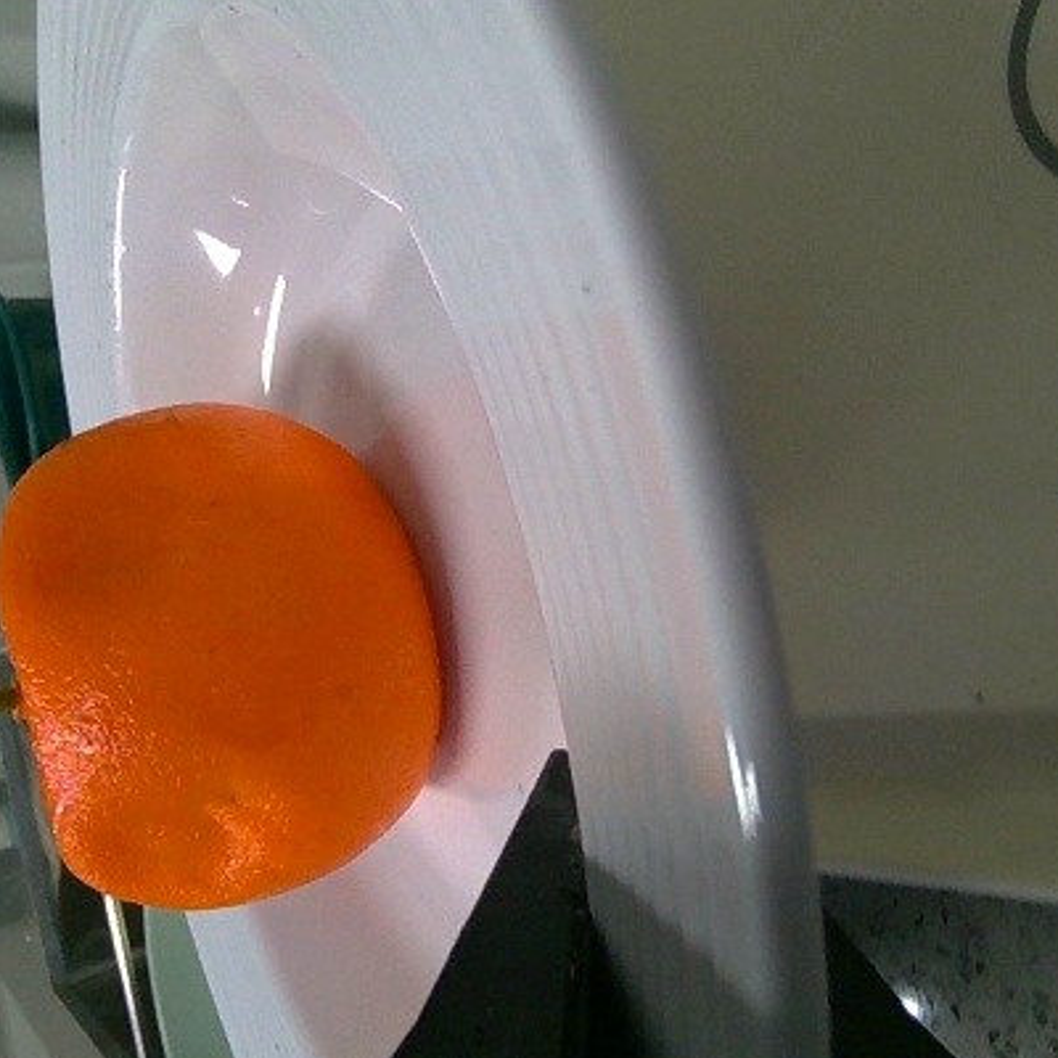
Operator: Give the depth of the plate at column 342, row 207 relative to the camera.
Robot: About 149 mm
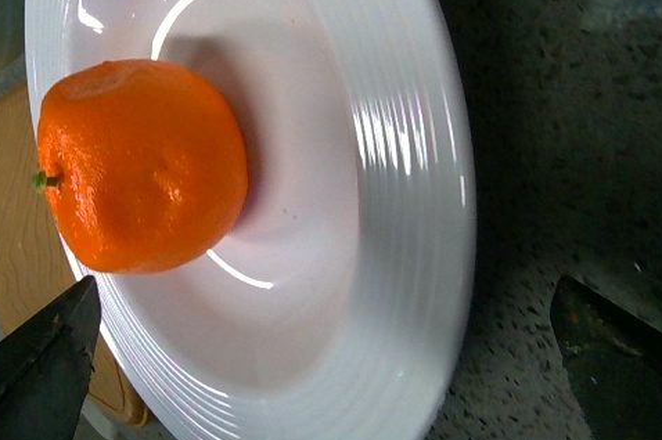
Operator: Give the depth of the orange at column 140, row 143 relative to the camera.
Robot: About 152 mm
